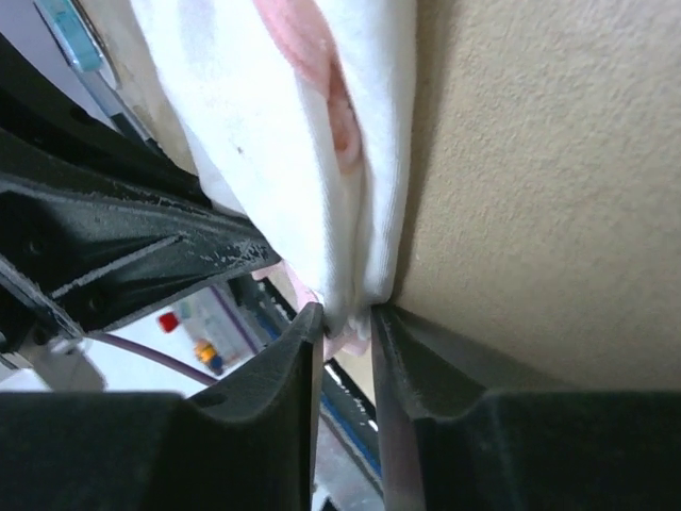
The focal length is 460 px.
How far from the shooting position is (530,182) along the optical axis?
71mm

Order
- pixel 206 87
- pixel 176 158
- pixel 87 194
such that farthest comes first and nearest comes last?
pixel 176 158
pixel 87 194
pixel 206 87

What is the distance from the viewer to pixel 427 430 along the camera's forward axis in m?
0.057

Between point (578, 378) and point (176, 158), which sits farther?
point (176, 158)

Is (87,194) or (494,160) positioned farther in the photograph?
(87,194)

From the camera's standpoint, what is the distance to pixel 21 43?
1.699ft

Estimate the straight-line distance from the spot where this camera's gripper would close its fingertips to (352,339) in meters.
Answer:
0.013

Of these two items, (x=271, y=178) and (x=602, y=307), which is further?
(x=271, y=178)

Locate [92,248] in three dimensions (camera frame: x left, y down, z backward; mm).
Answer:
(87, -2, -163)

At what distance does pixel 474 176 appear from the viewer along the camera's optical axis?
81 mm

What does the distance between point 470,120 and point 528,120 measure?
11 mm

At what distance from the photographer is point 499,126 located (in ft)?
0.231

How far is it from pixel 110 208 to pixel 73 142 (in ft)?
0.104

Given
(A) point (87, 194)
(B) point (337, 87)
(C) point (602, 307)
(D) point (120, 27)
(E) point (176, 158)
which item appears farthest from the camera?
(E) point (176, 158)

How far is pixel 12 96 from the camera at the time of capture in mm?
150

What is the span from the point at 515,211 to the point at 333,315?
70mm

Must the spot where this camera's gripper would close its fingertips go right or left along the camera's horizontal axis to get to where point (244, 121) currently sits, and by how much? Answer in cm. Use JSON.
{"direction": "left", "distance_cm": 2.6}

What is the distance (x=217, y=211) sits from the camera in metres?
0.159

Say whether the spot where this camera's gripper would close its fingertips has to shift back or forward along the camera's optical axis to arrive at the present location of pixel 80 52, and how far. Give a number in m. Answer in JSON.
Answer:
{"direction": "forward", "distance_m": 0.180}

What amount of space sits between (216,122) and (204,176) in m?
0.031

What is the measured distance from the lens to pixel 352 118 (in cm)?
9.6

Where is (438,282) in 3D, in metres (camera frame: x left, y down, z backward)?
(-0.024, 0.007, -0.111)

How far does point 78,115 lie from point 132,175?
3.1 centimetres

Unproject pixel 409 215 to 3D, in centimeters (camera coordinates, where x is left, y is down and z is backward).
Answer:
(-1.6, -0.9, -10.6)

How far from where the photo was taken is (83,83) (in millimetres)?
523

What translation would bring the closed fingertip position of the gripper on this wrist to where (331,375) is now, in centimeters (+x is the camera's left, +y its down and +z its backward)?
(0.8, 4.9, -10.9)

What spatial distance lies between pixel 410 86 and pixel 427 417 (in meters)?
0.055
